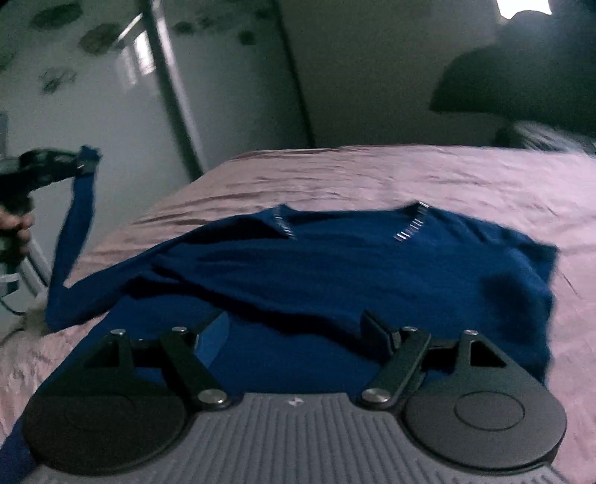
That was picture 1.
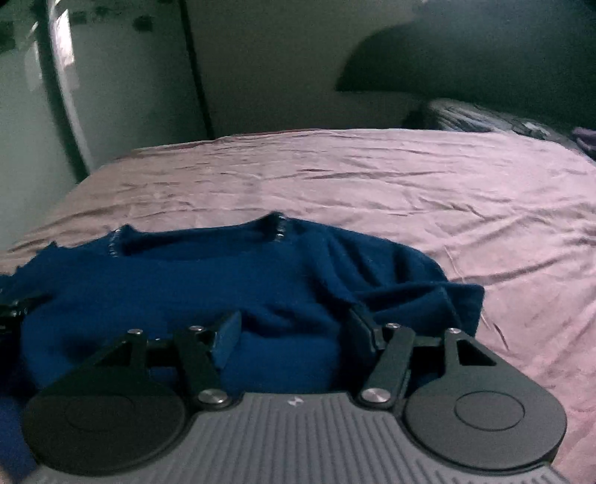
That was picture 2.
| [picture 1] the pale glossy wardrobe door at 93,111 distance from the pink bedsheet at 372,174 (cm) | 87.3 |
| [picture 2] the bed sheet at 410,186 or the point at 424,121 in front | bed sheet at 410,186 |
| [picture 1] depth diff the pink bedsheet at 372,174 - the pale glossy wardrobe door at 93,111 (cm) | -18.2 |
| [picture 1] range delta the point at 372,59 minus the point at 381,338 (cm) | 102.2 |
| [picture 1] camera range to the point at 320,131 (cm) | 154.5 |
